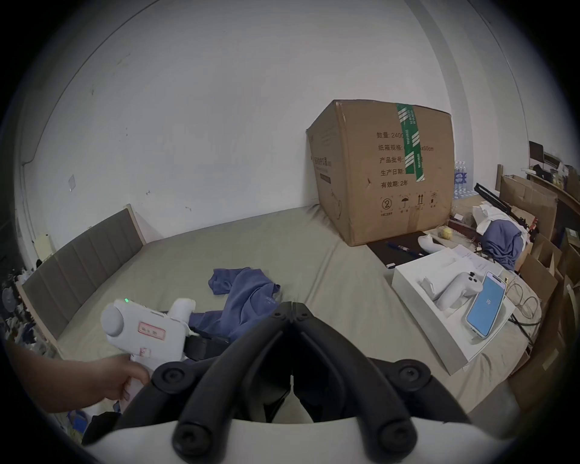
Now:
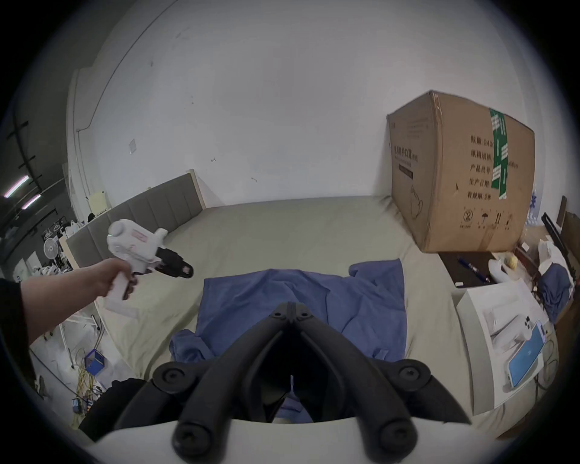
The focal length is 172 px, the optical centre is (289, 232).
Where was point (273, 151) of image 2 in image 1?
[203, 178]
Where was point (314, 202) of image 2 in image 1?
[247, 222]
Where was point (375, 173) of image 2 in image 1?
[301, 185]
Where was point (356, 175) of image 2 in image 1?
[283, 190]
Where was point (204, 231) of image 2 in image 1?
[146, 266]
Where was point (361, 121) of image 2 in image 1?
[283, 139]
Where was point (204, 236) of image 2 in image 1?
[146, 271]
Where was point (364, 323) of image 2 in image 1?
hidden
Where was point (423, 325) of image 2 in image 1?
[359, 309]
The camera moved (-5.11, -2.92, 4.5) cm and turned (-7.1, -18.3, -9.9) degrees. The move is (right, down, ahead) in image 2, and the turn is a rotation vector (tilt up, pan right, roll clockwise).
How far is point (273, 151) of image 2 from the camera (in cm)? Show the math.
Same point in image 1: (203, 178)
Lens distortion: too large to triangulate
Estimated depth ≈ 104.8 cm
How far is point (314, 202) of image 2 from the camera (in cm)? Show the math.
Same point in image 1: (247, 222)
Lens distortion: small
Without the rotation = (247, 222) rotated by (7.1, 18.3, 9.9) degrees = (307, 198)
Disparity in x = 307 − 314 = -7 px, too small to triangulate
Estimated depth ≈ 100.8 cm
